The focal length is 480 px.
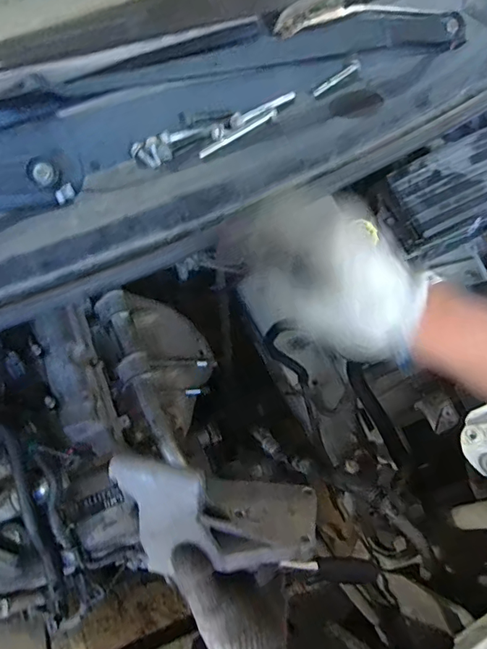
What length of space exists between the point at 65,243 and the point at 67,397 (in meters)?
0.255

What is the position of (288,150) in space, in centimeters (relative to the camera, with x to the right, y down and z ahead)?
(4.3, -16.7, 46.2)

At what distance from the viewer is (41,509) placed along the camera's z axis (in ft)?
1.626

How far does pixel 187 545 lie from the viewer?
0.373 meters

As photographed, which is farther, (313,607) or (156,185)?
(313,607)

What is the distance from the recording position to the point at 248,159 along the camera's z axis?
0.453m

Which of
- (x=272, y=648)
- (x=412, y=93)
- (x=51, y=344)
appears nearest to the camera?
(x=272, y=648)

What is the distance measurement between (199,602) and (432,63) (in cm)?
55.9

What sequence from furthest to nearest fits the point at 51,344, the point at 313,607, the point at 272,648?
the point at 313,607, the point at 51,344, the point at 272,648

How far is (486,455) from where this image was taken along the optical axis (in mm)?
540

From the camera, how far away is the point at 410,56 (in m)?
0.504

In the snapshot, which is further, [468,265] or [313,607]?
[313,607]

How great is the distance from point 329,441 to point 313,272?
639 mm

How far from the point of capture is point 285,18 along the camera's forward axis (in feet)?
1.554

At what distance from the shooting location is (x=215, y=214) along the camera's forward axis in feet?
1.505

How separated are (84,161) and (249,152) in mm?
154

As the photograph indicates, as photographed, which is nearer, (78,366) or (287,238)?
(287,238)

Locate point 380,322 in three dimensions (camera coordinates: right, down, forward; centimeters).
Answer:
(9.2, -0.1, 32.2)

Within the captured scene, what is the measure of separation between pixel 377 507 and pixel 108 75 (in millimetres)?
563

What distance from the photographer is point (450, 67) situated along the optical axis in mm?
512

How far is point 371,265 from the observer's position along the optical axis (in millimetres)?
320

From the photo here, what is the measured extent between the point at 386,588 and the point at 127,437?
21.72 inches

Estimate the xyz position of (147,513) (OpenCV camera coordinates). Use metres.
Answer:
(-0.072, 0.142, 0.361)
